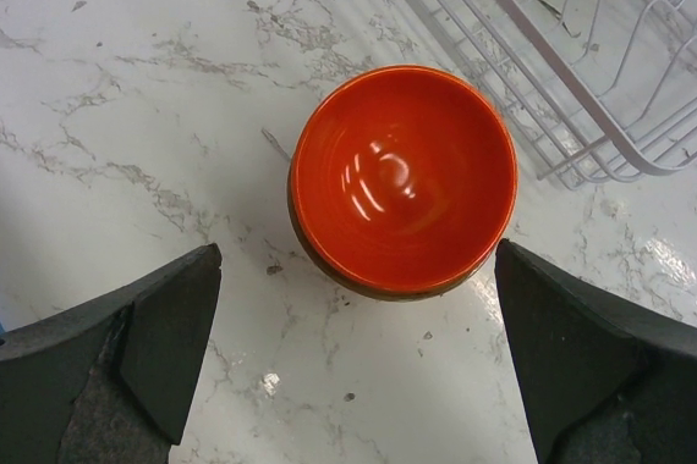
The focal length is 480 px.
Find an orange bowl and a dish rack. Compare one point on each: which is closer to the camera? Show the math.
Orange bowl: pixel (405, 171), depth ≈ 26.1 cm
Dish rack: pixel (590, 12), depth ≈ 39.0 cm
Compare the depths: 26.1 < 39.0
Closer: orange bowl
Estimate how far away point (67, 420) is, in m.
0.073
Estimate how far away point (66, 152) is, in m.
0.328
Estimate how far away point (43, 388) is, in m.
0.067
